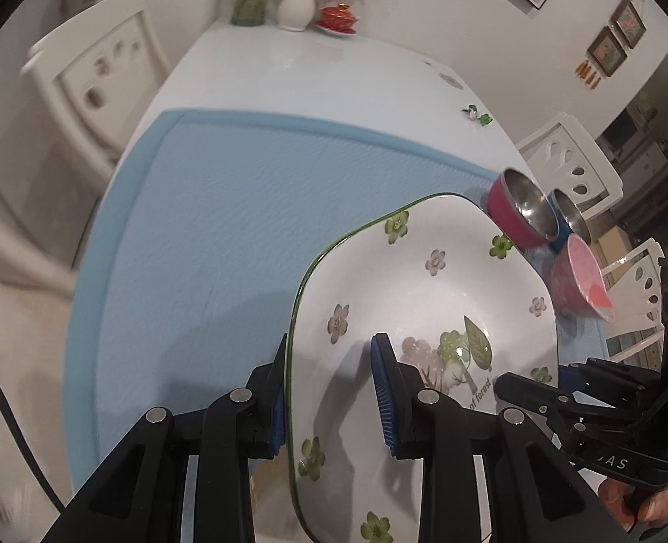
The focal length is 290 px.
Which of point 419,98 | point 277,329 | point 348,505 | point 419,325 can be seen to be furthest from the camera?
point 419,98

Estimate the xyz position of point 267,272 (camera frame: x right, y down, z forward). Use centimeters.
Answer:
(-5.4, 0.1, 23.0)

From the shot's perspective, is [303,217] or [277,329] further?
[303,217]

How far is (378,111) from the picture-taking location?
414 millimetres

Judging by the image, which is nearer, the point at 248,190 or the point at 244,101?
the point at 248,190

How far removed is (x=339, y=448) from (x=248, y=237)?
0.19m

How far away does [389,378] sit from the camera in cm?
8.8

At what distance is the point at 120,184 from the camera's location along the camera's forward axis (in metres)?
0.22

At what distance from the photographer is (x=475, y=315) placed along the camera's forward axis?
0.16m

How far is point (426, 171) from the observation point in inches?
14.01

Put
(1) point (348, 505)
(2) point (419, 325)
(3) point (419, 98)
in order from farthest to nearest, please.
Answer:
1. (3) point (419, 98)
2. (2) point (419, 325)
3. (1) point (348, 505)

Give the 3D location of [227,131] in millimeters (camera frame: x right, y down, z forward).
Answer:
(-124, -161, 286)

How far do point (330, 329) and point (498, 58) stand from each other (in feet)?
3.77

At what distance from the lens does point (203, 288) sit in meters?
0.21

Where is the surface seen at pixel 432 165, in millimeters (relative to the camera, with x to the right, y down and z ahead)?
(138, -150, 369)

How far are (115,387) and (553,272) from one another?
514 millimetres

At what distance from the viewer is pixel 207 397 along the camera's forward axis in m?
0.17

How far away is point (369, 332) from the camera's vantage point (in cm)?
12.7

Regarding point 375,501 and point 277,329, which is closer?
point 375,501

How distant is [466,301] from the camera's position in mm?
156

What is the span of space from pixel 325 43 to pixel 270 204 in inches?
22.18

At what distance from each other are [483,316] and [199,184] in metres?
0.26

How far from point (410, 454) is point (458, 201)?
12.1 centimetres
